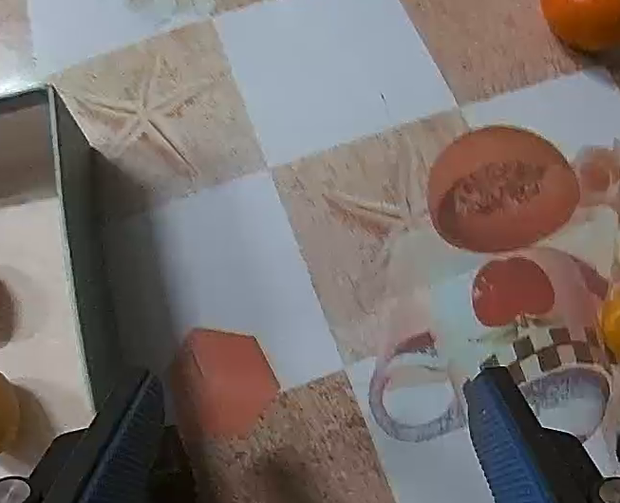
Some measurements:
<question>Tell me the depth offset from the shallow dark-rimmed tray seen at (76, 261) to the spot at pixel (89, 186). Give it in meters. Use a full sentence.</question>
<answer>Behind the shallow dark-rimmed tray seen at (76, 261), at a greater camera distance, sits the spot at pixel (89, 186), by 0.029 m.</answer>
<question>Which one is less deep in the scene, the spot at pixel (608, 328) or the spot at pixel (509, 416)? Use a full sentence.</question>
<answer>Between the spot at pixel (608, 328) and the spot at pixel (509, 416), the one that comes first in depth is the spot at pixel (509, 416).</answer>
<question>What is the direct line distance between the shallow dark-rimmed tray seen at (76, 261) and the spot at pixel (608, 328) in meters? Use a full sentence.</question>
<answer>The 3D distance between the shallow dark-rimmed tray seen at (76, 261) and the spot at pixel (608, 328) comes to 0.145 m.</answer>
